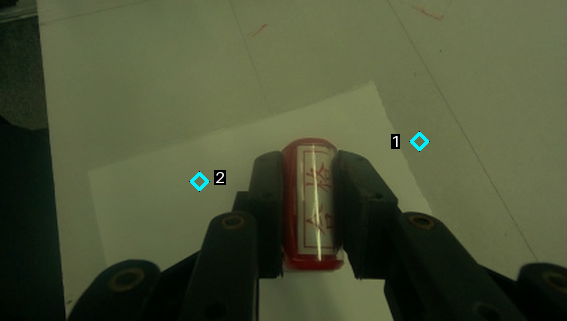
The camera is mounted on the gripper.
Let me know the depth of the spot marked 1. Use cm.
14.7cm
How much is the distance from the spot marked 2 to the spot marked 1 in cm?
11.0cm
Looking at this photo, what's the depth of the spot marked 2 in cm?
13.6cm
